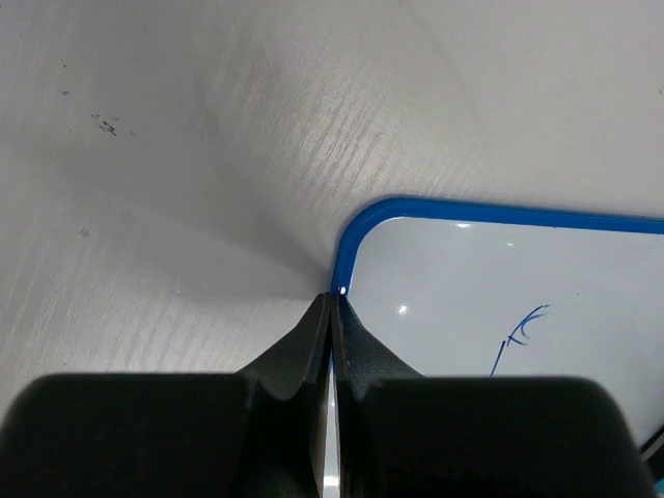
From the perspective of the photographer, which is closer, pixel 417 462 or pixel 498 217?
pixel 417 462

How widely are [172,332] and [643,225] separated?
20.1 cm

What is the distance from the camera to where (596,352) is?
0.697 ft

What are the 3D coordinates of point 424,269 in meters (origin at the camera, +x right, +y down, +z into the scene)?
(0.035, 0.005, 0.159)

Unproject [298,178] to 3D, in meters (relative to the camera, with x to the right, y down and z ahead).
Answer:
(-0.012, -0.024, 0.130)

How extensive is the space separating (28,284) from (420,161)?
5.18 inches

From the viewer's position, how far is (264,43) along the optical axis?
11.1cm

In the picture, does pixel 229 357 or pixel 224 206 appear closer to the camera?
pixel 224 206

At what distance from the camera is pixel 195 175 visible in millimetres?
122

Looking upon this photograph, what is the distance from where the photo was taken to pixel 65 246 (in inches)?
4.80

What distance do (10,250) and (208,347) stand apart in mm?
68

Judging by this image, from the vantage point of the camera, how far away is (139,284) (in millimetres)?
133

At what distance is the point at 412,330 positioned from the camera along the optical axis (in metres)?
0.172

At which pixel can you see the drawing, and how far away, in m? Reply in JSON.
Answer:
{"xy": [519, 331], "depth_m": 0.189}

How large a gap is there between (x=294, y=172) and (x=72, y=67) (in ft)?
0.210

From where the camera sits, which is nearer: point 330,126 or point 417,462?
point 417,462

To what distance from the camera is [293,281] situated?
14.7 cm

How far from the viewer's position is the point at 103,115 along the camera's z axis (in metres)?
0.109
